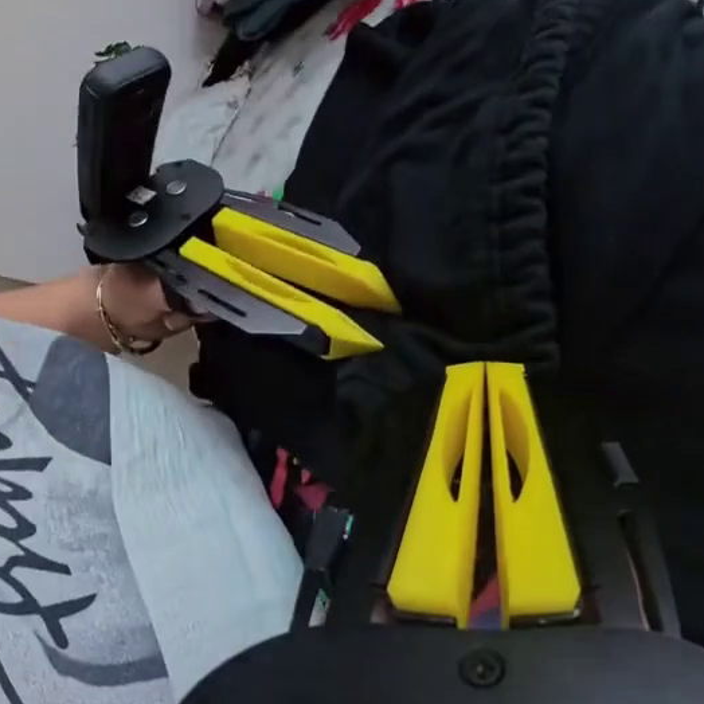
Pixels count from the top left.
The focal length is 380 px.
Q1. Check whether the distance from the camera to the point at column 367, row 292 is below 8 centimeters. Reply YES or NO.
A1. NO.

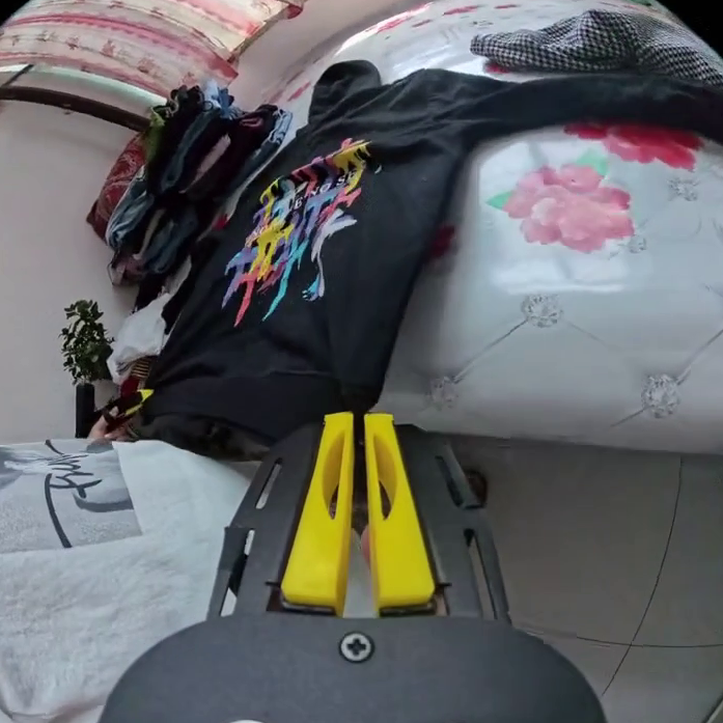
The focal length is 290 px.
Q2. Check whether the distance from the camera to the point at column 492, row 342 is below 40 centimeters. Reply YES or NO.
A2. YES.

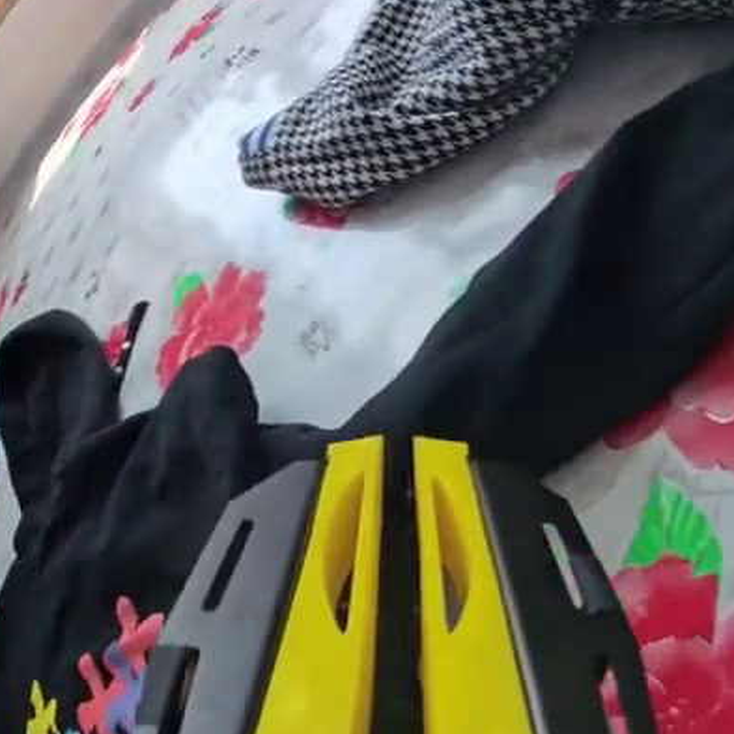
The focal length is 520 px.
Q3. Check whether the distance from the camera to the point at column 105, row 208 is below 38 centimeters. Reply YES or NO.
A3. NO.

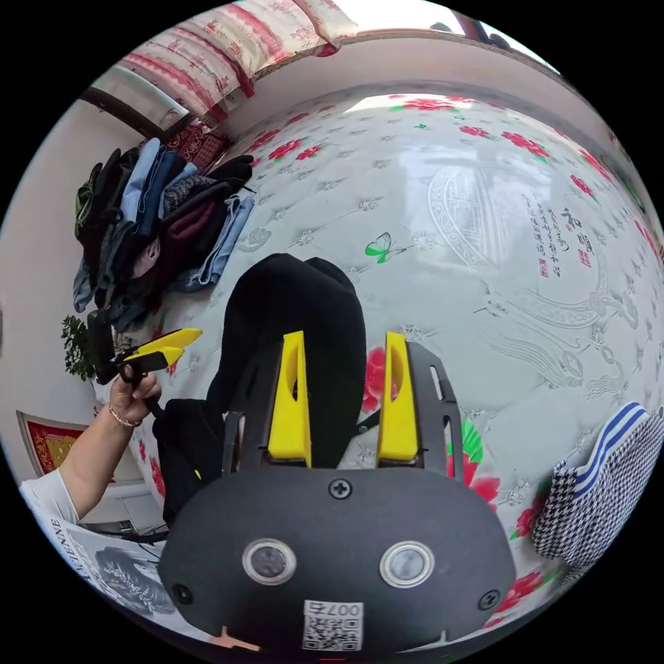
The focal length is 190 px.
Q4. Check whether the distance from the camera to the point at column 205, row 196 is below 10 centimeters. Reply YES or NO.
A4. NO.

